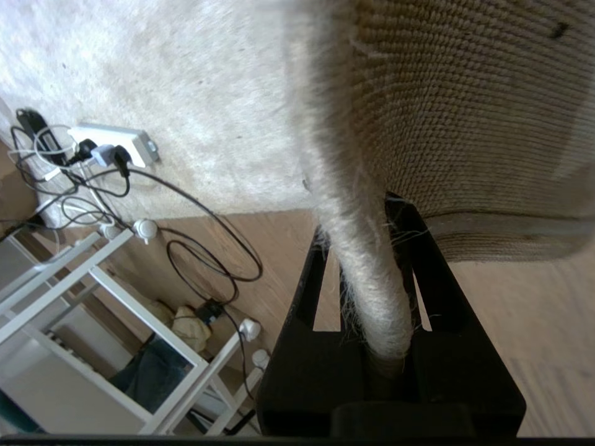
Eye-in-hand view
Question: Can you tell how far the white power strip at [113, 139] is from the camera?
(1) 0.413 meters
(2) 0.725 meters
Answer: 2

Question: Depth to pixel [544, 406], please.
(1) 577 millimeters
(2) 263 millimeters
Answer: 1

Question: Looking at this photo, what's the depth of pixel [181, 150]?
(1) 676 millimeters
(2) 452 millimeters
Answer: 1

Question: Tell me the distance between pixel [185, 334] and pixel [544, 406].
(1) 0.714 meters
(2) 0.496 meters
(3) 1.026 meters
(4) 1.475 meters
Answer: 3

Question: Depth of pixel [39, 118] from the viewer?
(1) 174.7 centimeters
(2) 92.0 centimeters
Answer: 2

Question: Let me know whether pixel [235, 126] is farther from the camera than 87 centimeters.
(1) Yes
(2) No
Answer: 2

